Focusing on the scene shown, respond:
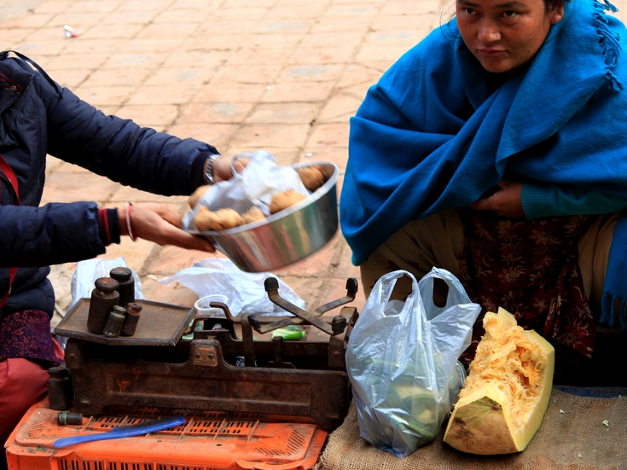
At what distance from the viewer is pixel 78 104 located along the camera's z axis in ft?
10.2

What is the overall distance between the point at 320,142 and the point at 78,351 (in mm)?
2791

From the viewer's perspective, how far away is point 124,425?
270cm

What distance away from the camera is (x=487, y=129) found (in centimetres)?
277

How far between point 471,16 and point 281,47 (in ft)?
14.1

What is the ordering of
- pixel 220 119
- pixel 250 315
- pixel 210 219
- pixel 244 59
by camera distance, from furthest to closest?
pixel 244 59
pixel 220 119
pixel 250 315
pixel 210 219

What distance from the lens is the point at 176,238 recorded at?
2.46 meters

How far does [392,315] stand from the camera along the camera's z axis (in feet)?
8.52

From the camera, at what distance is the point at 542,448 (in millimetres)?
2531

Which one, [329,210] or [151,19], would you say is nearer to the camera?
[329,210]

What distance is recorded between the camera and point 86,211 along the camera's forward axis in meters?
2.47

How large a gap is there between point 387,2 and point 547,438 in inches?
218

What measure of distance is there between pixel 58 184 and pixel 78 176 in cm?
14

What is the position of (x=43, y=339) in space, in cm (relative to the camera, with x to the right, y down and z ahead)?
(-85, 33, 298)

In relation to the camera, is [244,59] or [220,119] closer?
[220,119]

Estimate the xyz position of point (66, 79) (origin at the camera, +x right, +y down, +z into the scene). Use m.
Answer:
(-1.72, -1.08, 6.63)

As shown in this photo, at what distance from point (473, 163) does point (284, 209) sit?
64 centimetres

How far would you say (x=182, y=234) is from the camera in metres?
2.45

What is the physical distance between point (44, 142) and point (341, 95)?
10.2ft

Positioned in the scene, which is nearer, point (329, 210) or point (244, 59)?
point (329, 210)

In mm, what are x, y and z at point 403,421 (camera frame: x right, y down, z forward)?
(234, 489, 2500)

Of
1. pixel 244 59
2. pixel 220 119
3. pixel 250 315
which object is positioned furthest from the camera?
pixel 244 59

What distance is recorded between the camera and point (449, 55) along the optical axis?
298 centimetres
